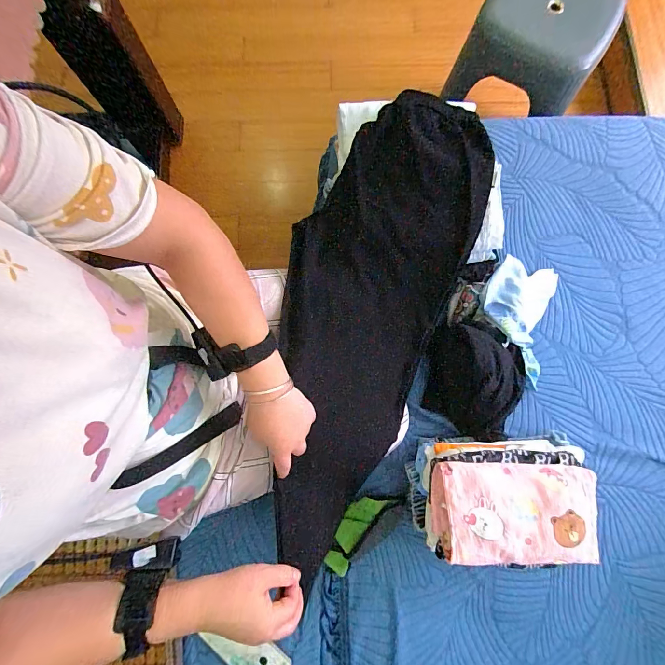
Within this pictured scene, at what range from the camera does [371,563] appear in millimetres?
645

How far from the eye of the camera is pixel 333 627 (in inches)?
25.78

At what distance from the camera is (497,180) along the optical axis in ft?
1.926

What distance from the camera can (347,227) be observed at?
604 mm

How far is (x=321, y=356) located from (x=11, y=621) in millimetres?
458

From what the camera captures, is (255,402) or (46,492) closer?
(46,492)

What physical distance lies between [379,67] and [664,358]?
1395 mm

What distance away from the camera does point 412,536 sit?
0.647 m

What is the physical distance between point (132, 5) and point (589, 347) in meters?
1.981

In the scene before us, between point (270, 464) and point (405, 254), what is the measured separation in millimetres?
397

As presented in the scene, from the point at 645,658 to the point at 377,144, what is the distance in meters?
1.036

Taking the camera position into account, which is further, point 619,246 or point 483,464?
point 619,246

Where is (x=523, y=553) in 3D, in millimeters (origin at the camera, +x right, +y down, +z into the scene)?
(264, 305, 488)

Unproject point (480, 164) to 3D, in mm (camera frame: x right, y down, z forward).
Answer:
(238, -269, 566)

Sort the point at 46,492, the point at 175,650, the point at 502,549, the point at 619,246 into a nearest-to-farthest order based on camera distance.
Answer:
the point at 46,492 < the point at 502,549 < the point at 175,650 < the point at 619,246

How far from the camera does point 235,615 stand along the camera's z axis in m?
0.390

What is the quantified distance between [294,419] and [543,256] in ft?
2.135

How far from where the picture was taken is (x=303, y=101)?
1.268 meters

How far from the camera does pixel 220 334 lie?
1.291 ft

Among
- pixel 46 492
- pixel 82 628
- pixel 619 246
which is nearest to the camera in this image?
pixel 46 492

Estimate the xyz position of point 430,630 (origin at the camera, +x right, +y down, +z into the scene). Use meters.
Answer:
(0.177, 0.537, 0.638)

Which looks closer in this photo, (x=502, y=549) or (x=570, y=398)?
(x=502, y=549)

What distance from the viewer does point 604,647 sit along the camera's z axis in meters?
0.647
